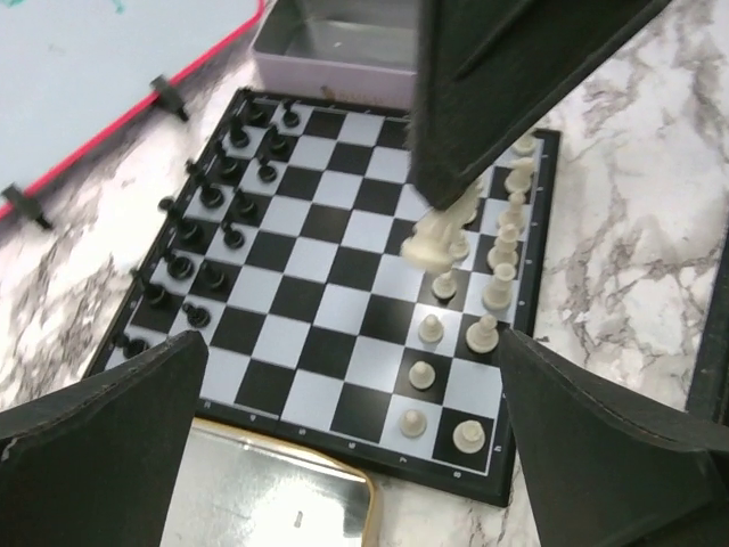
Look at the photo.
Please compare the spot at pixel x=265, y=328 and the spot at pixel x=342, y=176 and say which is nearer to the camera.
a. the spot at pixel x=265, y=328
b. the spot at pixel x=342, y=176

a. the spot at pixel x=265, y=328

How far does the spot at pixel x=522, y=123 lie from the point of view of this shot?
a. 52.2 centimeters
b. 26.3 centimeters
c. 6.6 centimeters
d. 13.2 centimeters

d. 13.2 centimeters

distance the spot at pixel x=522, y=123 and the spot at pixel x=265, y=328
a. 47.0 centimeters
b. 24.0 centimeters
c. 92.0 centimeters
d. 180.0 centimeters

b. 24.0 centimeters

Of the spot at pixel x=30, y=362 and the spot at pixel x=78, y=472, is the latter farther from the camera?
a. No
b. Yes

a. No

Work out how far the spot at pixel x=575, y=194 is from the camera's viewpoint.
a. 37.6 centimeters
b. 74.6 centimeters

a. 37.6 centimeters

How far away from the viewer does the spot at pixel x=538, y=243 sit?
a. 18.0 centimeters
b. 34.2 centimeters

b. 34.2 centimeters

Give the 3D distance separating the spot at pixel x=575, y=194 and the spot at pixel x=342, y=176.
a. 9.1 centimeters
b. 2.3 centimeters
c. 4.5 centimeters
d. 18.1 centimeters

d. 18.1 centimeters

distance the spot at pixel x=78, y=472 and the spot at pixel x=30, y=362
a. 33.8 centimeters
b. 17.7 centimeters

a. 33.8 centimeters

